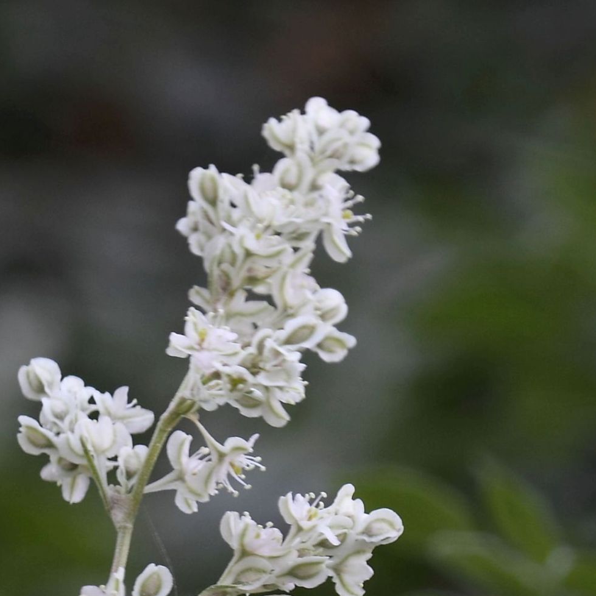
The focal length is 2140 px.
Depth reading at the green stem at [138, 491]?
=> Close to 25.0 centimeters.
